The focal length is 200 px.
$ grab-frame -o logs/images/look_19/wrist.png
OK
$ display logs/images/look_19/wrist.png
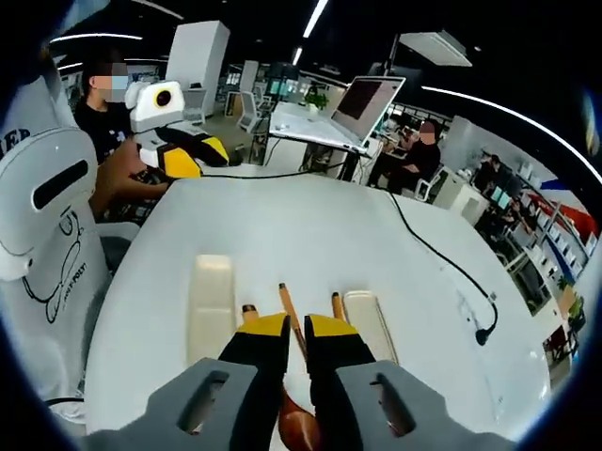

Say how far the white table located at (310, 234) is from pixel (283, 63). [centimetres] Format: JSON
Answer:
{"value_cm": 424.8}
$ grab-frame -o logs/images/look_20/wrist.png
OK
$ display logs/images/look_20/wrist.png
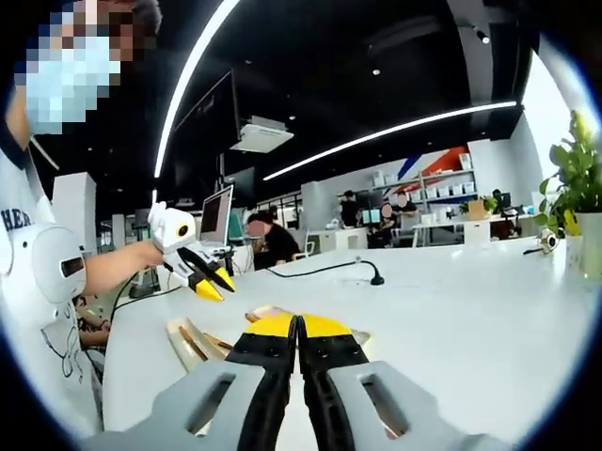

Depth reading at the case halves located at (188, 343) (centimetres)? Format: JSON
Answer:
{"value_cm": 24.3}
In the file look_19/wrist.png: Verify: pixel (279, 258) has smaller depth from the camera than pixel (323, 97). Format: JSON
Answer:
{"value": true}
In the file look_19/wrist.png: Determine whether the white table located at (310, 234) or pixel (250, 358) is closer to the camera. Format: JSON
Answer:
{"value": "pixel (250, 358)"}
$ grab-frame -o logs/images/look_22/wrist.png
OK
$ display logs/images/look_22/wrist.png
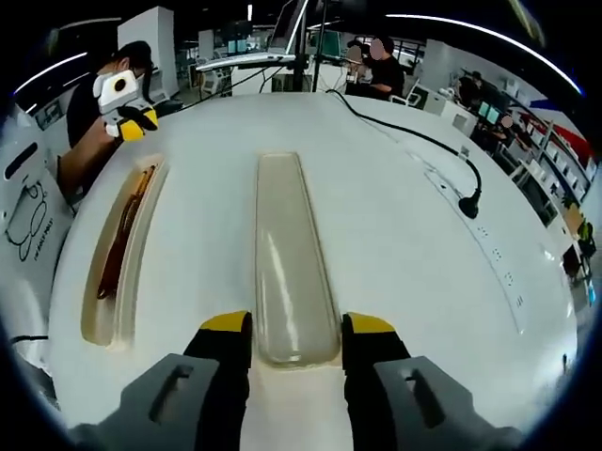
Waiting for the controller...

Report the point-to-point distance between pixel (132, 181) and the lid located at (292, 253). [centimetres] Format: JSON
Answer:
{"value_cm": 22.7}
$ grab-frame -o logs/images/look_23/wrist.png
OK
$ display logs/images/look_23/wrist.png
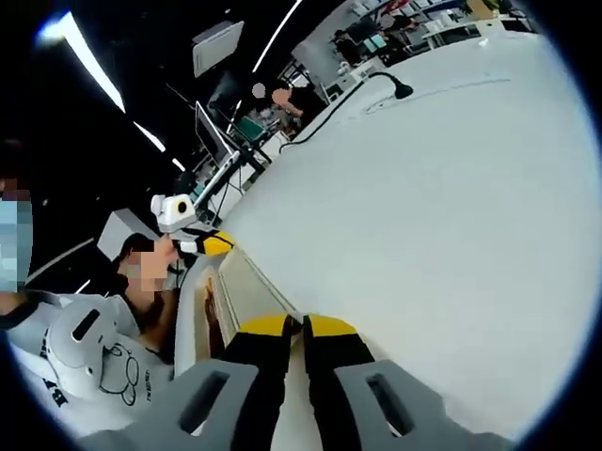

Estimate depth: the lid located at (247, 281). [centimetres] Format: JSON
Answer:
{"value_cm": 22.1}
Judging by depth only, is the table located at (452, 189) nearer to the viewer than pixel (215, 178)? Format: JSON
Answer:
{"value": true}
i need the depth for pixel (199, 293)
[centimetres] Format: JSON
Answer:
{"value_cm": 27.0}
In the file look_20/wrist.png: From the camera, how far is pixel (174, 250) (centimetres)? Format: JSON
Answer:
{"value_cm": 30.6}
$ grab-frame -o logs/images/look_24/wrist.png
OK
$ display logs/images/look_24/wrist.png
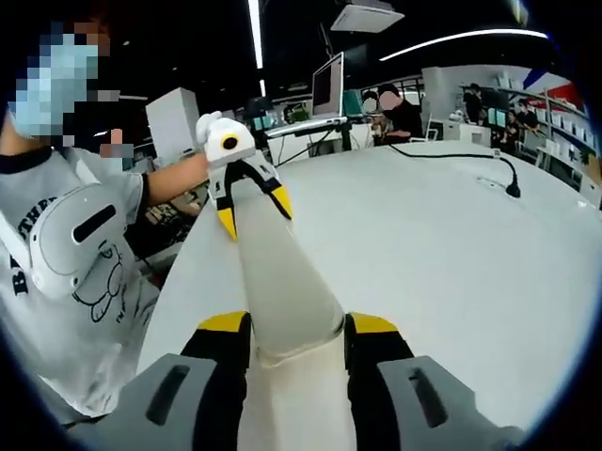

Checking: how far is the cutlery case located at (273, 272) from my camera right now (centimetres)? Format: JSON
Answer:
{"value_cm": 14.5}
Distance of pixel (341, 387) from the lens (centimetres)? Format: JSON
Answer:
{"value_cm": 8.6}
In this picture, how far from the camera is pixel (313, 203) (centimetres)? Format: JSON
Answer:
{"value_cm": 31.5}
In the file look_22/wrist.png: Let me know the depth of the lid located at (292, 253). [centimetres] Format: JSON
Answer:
{"value_cm": 14.8}
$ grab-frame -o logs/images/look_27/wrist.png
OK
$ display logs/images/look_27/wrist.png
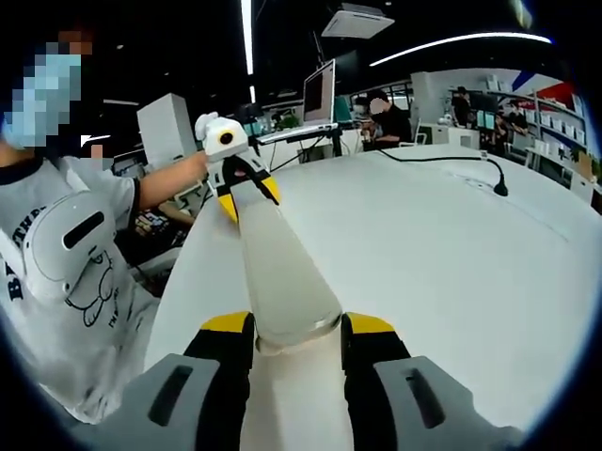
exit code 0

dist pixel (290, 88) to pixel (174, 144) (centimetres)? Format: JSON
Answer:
{"value_cm": 332.5}
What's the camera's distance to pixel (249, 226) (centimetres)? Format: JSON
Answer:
{"value_cm": 22.8}
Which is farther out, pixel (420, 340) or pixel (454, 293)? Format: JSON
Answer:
{"value": "pixel (454, 293)"}
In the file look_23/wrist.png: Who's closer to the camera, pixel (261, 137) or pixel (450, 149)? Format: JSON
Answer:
{"value": "pixel (450, 149)"}
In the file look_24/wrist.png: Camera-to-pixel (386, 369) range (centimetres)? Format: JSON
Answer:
{"value_cm": 5.1}
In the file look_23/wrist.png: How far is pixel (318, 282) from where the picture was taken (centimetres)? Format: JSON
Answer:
{"value_cm": 14.3}
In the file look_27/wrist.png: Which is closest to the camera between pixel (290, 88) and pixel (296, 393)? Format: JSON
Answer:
{"value": "pixel (296, 393)"}
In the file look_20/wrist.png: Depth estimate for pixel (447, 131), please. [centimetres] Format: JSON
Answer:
{"value_cm": 363.8}
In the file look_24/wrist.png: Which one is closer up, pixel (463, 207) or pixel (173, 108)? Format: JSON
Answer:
{"value": "pixel (463, 207)"}
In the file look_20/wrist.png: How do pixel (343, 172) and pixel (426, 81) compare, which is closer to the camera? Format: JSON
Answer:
{"value": "pixel (426, 81)"}
